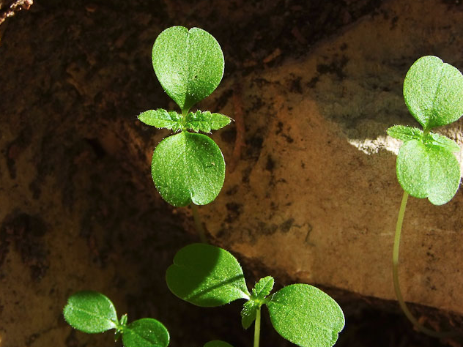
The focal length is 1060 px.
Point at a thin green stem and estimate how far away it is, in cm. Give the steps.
Pixel: (396, 280)
Edges: (404, 192), (420, 331)
Apparent span = √((420 − 404)² + (331 − 192)²) = 140 px
True span ≈ 2.1 cm
Distance = focal length × true span / apparent span = 1060 × 2.1 / 140 = 15.9 cm
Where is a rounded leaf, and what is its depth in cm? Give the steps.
Pixel: (187, 64)
Edges: (178, 26), (196, 102)
Apparent span = √((196 − 178)² + (102 − 26)²) = 78 px
True span ≈ 1.1 cm
Distance = focal length × true span / apparent span = 1060 × 1.1 / 78 = 14.9 cm
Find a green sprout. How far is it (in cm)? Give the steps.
Pixel: (427, 146)
Edges: (414, 325), (438, 59)
Apparent span = √((438 − 414)² + (325 − 59)²) = 267 px
True span ≈ 3.7 cm
Distance = focal length × true span / apparent span = 1060 × 3.7 / 267 = 14.7 cm
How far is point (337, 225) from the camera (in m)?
0.164
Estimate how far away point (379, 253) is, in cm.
16.4
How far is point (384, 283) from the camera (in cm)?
16.5
